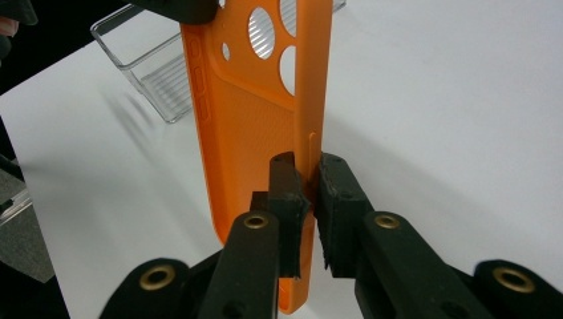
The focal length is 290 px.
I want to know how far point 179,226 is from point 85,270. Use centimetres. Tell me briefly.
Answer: About 7.8 centimeters, straight-line.
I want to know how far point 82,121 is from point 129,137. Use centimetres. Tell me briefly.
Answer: About 7.4 centimeters, straight-line.
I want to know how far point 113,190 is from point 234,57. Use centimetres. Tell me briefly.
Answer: About 21.3 centimeters, straight-line.
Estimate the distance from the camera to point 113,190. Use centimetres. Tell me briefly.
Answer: Depth: 25.5 centimeters.
